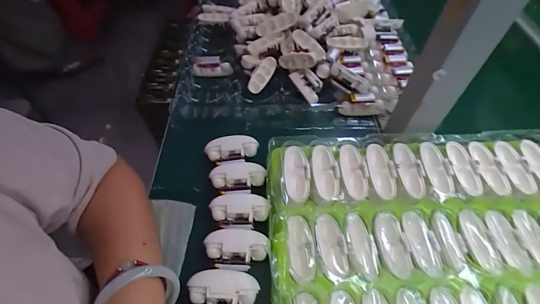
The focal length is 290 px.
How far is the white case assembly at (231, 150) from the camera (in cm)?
36.3
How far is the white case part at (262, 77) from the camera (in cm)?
43.3
